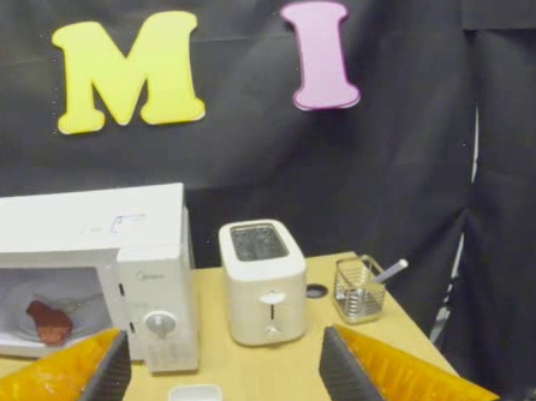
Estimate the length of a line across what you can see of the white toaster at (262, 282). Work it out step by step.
Actual size ≈ 12.0 cm
Endpoints: (226, 287), (305, 277)
Size in the image = √((305 - 226)² + (287 - 277)²) = 80 px
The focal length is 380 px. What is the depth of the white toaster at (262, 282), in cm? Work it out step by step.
Depth = focal length × actual size / size in the image = 380 × 12.0 / 80 = 57.0 cm
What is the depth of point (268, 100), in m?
0.889
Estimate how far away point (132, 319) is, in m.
0.472
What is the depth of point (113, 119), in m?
0.913
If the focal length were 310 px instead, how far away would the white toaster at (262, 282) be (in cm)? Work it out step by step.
Depth = focal length × actual size / size in the image = 310 × 12.0 / 80 = 46.5 cm
